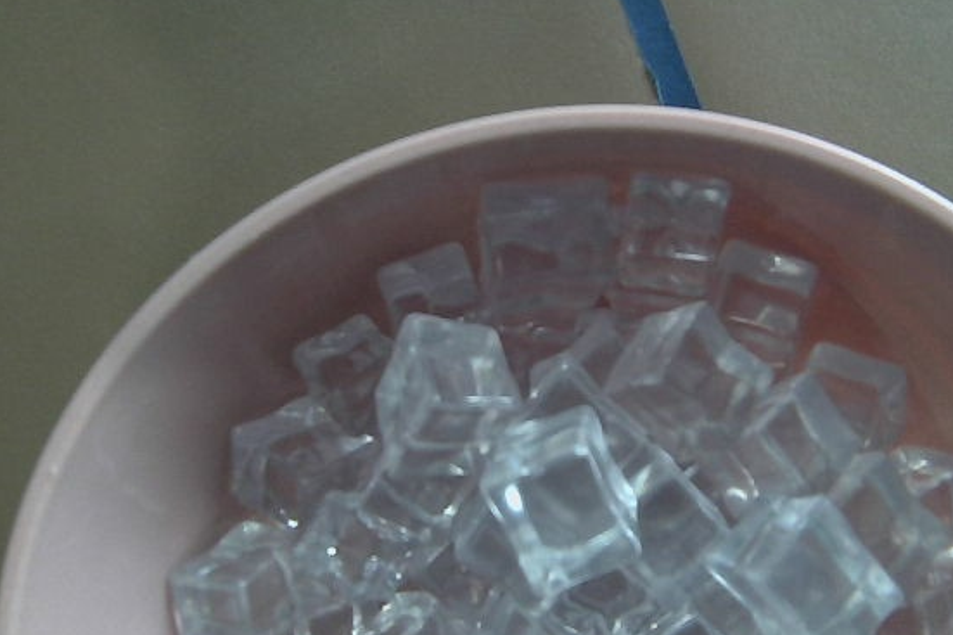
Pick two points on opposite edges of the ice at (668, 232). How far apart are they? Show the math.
True size ≈ 1.8 cm
Edge pixels: (624, 224), (717, 241)
Size in pixels = sqrt((717 - 624)^2 + (241 - 224)^2) = 95 px
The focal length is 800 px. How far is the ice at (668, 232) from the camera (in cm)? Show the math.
Distance from the camera = focal length * true size / size in pixels = 800 * 1.8 / 95 = 15.2 cm
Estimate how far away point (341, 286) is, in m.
0.167
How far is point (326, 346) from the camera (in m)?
0.177
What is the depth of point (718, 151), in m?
0.126
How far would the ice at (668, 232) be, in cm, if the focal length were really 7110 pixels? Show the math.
Distance from the camera = focal length * true size / size in pixels = 7110 * 1.8 / 95 = 134.7 cm
